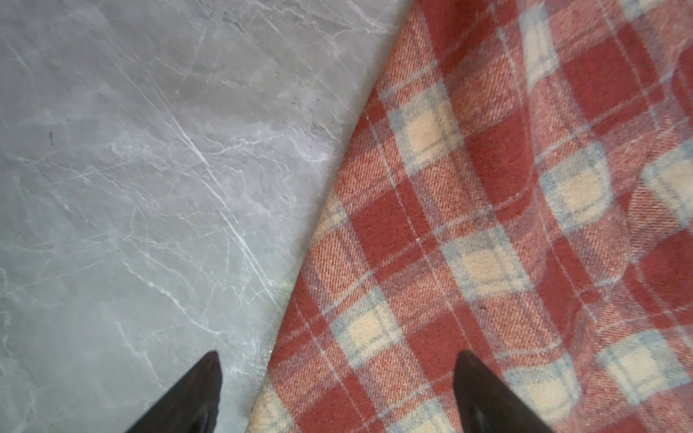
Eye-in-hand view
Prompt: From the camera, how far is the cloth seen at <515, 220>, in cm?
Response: ~18.0 centimeters.

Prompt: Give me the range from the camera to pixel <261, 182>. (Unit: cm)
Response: ~19.6 centimeters.

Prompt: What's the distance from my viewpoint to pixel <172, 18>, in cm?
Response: ~18.2 centimeters.

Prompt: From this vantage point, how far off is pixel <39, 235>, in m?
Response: ~0.199 meters.

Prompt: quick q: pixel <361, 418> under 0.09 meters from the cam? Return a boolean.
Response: False

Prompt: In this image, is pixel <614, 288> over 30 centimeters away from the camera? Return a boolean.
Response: False

